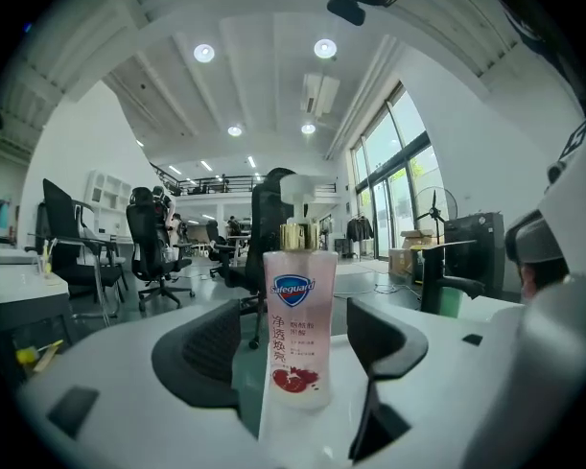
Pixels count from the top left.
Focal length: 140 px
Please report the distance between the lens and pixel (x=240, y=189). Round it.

625 centimetres

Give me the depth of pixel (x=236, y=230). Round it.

530 centimetres

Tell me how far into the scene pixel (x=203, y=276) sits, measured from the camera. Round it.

268 centimetres

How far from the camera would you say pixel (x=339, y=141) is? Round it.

513 centimetres

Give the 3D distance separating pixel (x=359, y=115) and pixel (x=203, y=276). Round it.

641 centimetres

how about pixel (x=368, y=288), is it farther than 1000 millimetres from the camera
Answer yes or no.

yes

